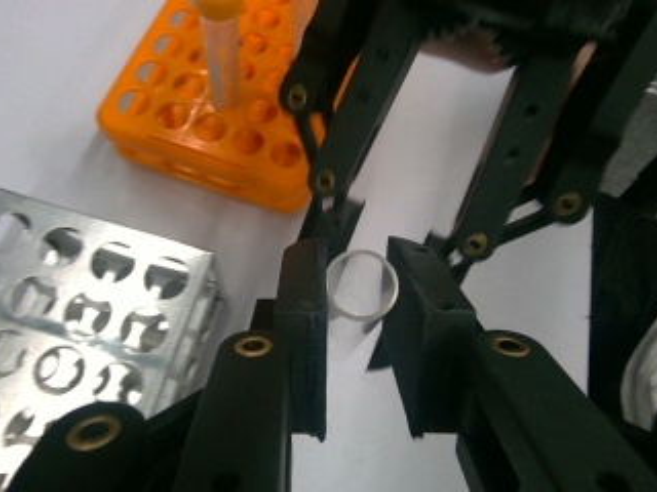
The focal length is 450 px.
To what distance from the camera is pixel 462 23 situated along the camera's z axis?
4.23 inches

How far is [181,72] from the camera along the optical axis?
0.253 metres

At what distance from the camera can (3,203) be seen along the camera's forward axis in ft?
0.612

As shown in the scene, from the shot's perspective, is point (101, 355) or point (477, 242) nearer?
point (477, 242)

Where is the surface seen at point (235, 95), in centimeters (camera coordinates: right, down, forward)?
(-5.1, -8.2, 23.9)

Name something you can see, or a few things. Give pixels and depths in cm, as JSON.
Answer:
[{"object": "perforated metal rack", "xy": [33, 329], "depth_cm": 17.0}]

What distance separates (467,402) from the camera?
7.3 centimetres

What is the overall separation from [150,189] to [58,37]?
142 mm

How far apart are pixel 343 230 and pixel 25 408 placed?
5.40 inches

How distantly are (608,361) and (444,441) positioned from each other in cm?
24.0

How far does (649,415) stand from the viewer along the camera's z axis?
35.3 centimetres

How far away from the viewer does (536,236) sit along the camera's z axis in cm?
30.6

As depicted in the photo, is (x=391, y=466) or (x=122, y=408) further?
(x=391, y=466)

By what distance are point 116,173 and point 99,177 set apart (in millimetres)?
10

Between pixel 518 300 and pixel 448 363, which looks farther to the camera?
pixel 518 300

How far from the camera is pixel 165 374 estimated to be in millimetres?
174

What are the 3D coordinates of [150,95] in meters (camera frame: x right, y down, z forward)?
(-0.100, -0.085, 0.245)

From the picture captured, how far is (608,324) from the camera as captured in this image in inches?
16.22
